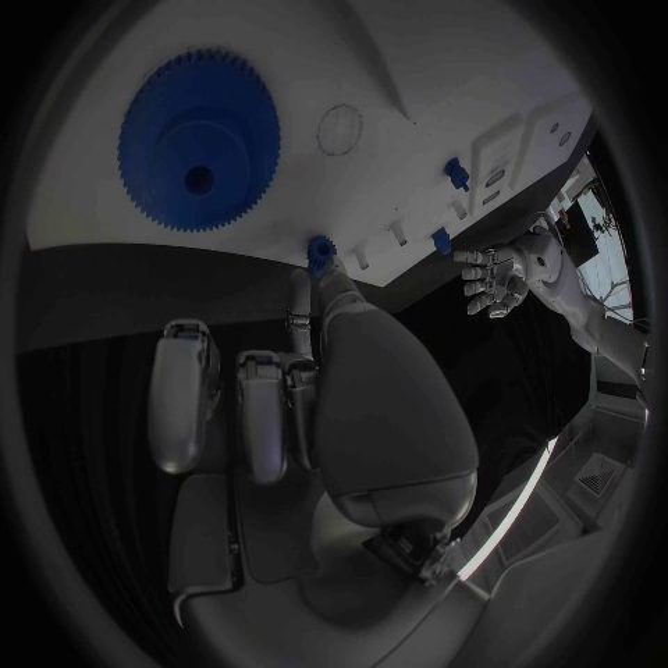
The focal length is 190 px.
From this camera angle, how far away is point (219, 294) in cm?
14.9

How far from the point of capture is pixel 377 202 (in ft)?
0.415

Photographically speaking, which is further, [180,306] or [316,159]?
[180,306]

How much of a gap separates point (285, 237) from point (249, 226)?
0.029 meters

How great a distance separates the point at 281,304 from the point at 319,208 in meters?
0.132

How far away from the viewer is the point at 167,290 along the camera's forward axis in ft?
0.356

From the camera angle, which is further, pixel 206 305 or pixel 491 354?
pixel 491 354

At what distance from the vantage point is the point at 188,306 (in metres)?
0.140

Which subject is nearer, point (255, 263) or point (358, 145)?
point (358, 145)

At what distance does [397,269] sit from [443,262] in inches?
5.91

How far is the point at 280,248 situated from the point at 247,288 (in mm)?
53

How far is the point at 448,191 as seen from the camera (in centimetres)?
13.5

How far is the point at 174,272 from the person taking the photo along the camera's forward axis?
0.099 m

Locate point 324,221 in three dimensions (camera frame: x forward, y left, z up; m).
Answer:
(0.126, 0.003, 0.065)

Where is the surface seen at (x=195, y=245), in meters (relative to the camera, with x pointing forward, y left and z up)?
(0.091, 0.081, 0.043)

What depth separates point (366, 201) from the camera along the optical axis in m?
0.121

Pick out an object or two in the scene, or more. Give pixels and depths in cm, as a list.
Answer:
- small blue peg [322, 253]: 13.8 cm

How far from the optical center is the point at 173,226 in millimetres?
60
